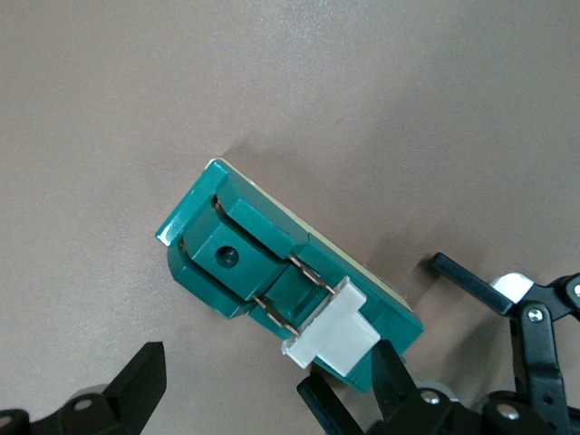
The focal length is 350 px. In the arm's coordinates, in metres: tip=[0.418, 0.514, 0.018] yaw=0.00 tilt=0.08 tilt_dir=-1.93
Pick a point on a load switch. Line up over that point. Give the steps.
Load switch: pixel (272, 272)
Where the gripper would land: (271, 328)
Offset right in the picture ~ 0.005 m
Offset up in the picture ~ 0.045 m
Picture right, in the arm's axes = (cos(yaw), sin(yaw)) = (cos(0.00), sin(0.00)) = (1.000, 0.000)
Picture up, in the arm's axes = (-sin(yaw), cos(yaw)) = (0.000, 1.000)
Move = offset right * picture right + offset up * picture up = 0.005 * (1.000, 0.000) + 0.045 * (0.000, 1.000) = (0.005, 0.045) m
New position = tip + move = (0.418, 0.514) + (0.005, 0.045) = (0.423, 0.559) m
Distance to move = sqrt(0.005**2 + 0.045**2) = 0.045 m
Already lined up (within 0.02 m)? 0.045 >= 0.02, so no
